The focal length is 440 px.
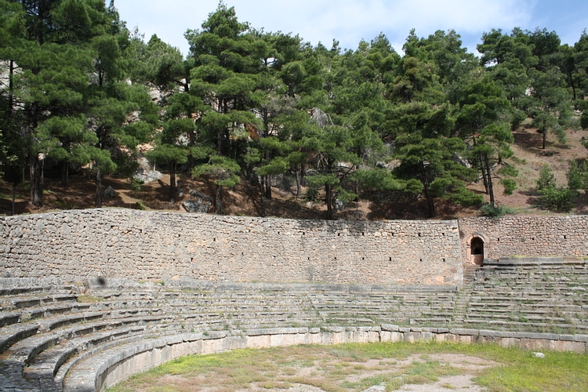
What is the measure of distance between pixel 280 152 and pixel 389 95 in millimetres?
14816

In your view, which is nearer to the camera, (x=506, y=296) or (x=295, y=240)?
(x=506, y=296)

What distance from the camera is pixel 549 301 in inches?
532

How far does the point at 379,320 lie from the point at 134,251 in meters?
8.15

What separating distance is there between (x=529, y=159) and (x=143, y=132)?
28.6 m

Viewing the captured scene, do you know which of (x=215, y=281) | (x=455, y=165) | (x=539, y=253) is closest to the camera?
(x=215, y=281)

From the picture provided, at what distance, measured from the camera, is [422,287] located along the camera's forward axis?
1652 centimetres

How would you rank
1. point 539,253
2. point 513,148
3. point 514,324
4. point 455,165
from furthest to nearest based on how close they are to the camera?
point 513,148 > point 455,165 > point 539,253 > point 514,324

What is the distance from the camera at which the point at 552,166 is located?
32031mm

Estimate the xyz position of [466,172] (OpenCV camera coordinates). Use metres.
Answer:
(8.83, -1.18, 22.41)

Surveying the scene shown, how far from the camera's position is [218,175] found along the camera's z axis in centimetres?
2036

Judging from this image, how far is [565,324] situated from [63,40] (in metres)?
20.7

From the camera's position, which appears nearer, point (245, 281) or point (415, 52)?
point (245, 281)

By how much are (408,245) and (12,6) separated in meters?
17.8

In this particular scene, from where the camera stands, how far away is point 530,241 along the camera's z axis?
765 inches

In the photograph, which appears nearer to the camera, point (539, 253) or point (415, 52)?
point (539, 253)

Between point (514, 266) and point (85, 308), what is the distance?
14.9 metres

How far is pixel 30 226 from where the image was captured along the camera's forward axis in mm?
11797

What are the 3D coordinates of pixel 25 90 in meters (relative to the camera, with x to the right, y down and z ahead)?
(-9.48, -3.72, 15.48)

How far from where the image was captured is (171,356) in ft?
31.8

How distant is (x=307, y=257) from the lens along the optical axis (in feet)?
57.4

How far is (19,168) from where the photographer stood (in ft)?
50.9
